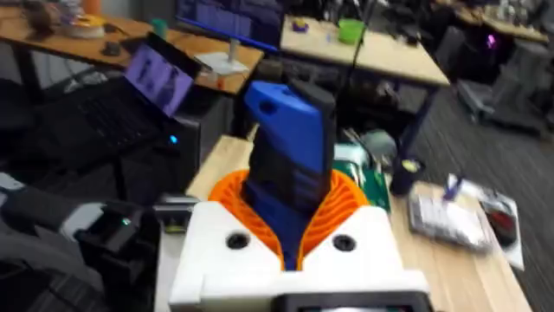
Work out how much farther the spot at pixel 432,27 lies from the camera than the spot at pixel 45,78 does. (in centimeters)
around 304 centimeters
Report the depth value at the spot at pixel 524,218. (in centimeters)
around 220 centimeters
Compare the depth of the spot at pixel 236,144 and the spot at pixel 402,120. Which is farther?
the spot at pixel 402,120
